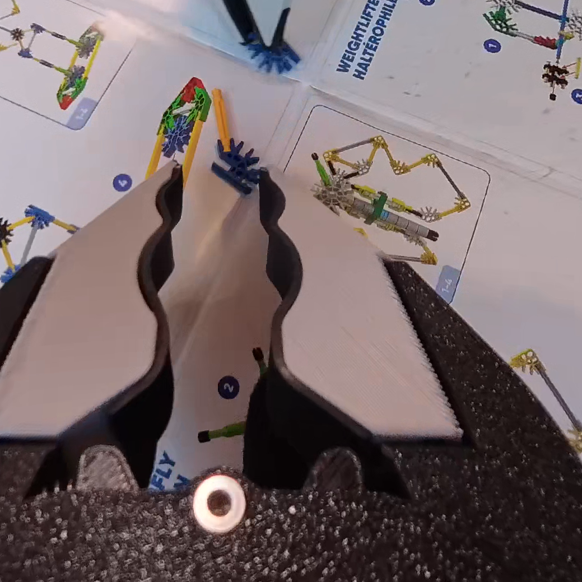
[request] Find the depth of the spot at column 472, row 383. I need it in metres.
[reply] From the lens, the spot at column 472, row 383 is about 0.079 m away.
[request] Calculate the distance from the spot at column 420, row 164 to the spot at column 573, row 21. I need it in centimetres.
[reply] The Euclidean distance from the spot at column 420, row 164 to the spot at column 573, row 21 measures 9.7 cm.
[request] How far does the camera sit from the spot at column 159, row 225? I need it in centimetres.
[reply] The spot at column 159, row 225 sits 10.0 cm from the camera.
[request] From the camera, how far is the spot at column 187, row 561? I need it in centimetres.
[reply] The spot at column 187, row 561 appears at a camera distance of 5.2 cm.
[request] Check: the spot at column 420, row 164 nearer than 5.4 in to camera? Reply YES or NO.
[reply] NO.
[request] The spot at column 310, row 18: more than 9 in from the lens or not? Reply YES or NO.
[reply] NO.
